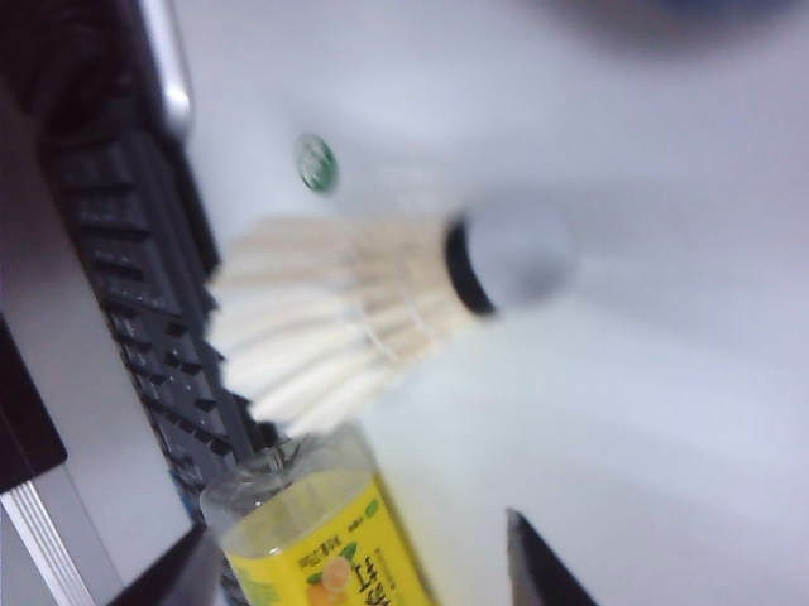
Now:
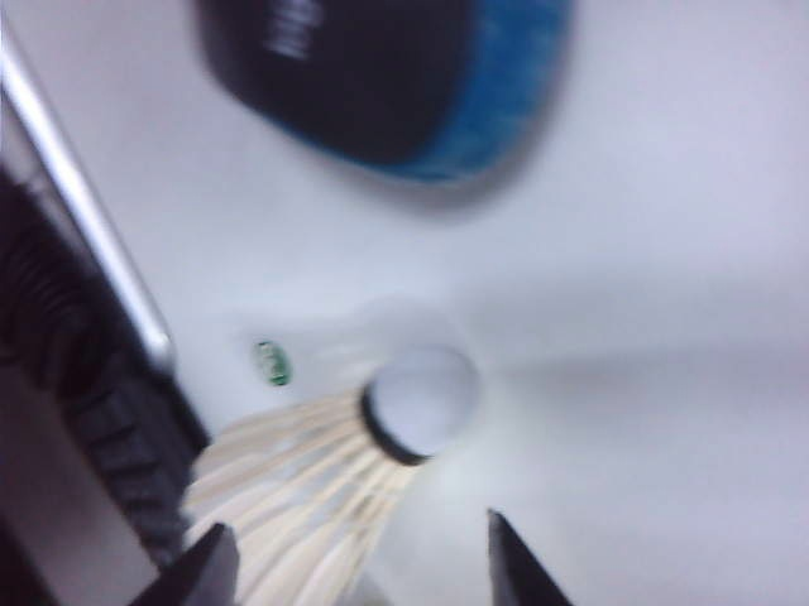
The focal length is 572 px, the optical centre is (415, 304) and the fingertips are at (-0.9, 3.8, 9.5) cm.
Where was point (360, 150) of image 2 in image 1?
out of view
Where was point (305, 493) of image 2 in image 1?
[355, 310]
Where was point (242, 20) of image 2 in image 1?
out of view
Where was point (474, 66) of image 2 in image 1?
out of view
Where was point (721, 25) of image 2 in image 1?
out of view
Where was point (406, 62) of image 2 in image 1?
out of view
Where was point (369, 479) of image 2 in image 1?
[429, 315]
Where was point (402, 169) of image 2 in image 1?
out of view
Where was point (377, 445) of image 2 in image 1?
[450, 284]
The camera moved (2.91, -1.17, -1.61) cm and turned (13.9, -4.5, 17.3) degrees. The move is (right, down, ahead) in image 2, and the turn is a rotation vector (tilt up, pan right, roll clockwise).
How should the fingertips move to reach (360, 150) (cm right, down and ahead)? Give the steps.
In image 1: out of view, so can't triangulate
Depth ≈ 9.4 cm
Right of the camera = (x − centre x) × depth ÷ focal length = (360 − 415) × 9.4 ÷ 572 = -0.9 cm
Down from the camera = (y − centre y) × depth ÷ focal length = (150 − 304) × 9.4 ÷ 572 = -2.5 cm
From the fingertips = (right, down, depth) − fingertips = (-0.9, -2.5, 9.4) − (-0.9, 3.8, 9.5) = (0.0, -6.3, -0.1) cm
Is that point where the fingertips would close? no
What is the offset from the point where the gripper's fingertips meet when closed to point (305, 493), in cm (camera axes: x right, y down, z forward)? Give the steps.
In image 1: (355, 310)
Lens distortion: small
Corrected for the turn = (355, 310) rotated by (-13.9, 4.5, -17.3) degrees = (424, 461)
Parallax in x = 424 − 305 = 119 px
Pixels from centre = 424 − 415 = 9 px
Depth = (focal length × move right − pixels from centre × move ahead) ÷ parallax = (572 × 2.91 − 9 × (-1.61)) ÷ 119 = (1664.52 − (-14.49)) ÷ 119 = 1679.01 ÷ 119 = 14.1 cm
Right of the camera = (x − centre x) × depth ÷ focal length = (305 − 415) × 14.1 ÷ 572 = -2.7 cm
Down from the camera = (y − centre y) × depth ÷ focal length = (493 − 304) × 14.1 ÷ 572 = 4.7 cm
From the fingertips = (right, down, depth) − fingertips = (-2.7, 4.7, 14.1) − (-0.9, 3.8, 9.5) = (-1.8, 0.9, 4.6) cm
Is that point where the fingertips would close? no
